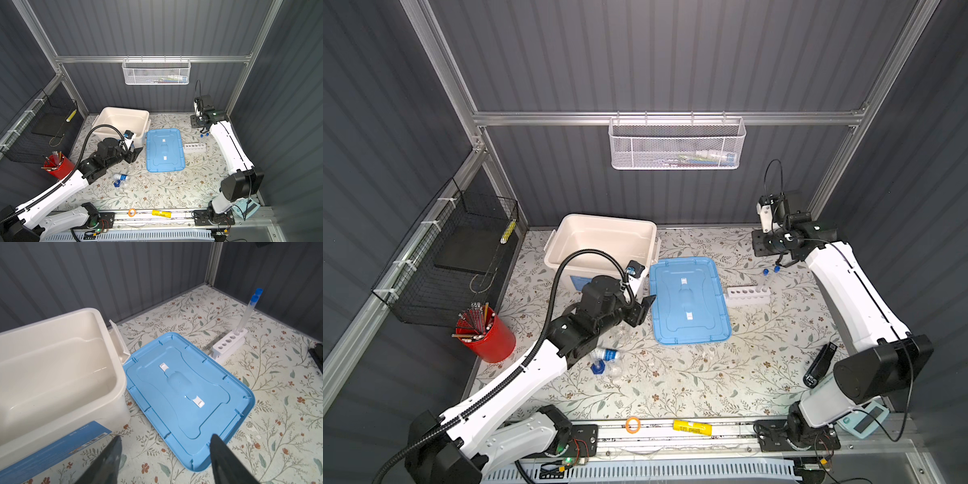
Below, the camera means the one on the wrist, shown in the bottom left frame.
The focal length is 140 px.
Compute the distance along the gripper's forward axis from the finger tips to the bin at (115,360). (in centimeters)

14.2 centimeters

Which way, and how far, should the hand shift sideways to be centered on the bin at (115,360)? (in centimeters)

7.8 centimeters to the left

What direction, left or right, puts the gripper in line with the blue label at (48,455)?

left

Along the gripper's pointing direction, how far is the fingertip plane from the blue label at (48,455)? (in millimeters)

83 millimeters

